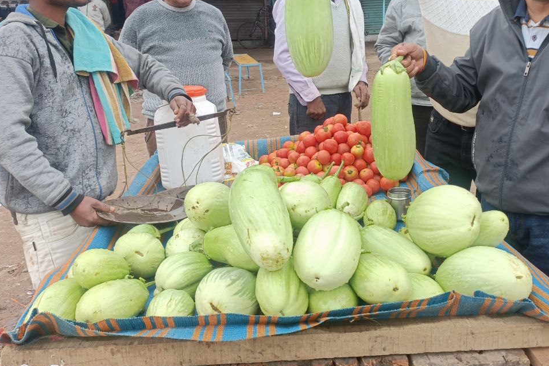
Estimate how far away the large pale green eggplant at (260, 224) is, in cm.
137.0
